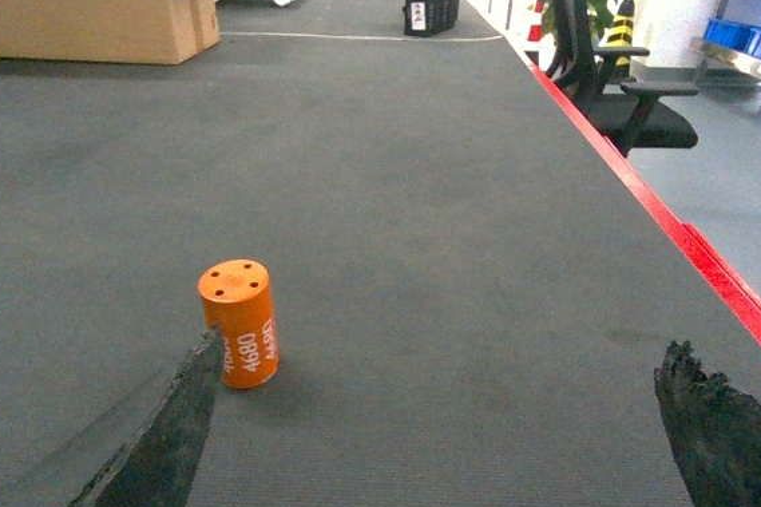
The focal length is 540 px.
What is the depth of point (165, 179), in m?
0.661
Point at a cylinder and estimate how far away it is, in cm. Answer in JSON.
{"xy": [233, 286], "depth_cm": 34.1}
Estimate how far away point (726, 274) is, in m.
0.509
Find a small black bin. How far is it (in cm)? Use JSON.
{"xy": [432, 8], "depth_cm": 141.9}
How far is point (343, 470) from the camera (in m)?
0.321
